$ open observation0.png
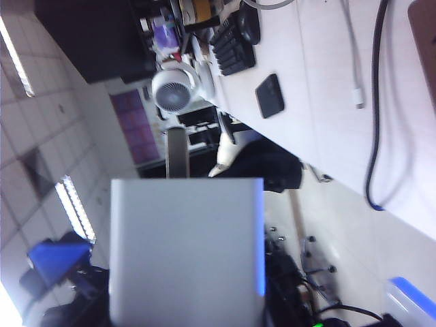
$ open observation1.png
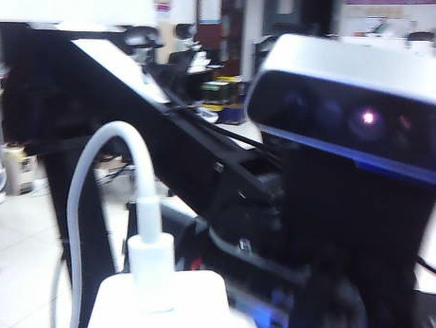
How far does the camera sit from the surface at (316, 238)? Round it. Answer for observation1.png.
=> 7 inches
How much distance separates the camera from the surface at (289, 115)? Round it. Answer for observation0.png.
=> 26 inches
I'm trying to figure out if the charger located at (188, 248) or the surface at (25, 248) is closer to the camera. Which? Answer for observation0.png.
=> the charger located at (188, 248)
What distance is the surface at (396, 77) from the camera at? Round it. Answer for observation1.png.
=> 5 inches
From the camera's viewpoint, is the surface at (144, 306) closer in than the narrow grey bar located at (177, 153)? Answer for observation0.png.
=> yes
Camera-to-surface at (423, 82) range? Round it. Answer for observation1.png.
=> 5 inches
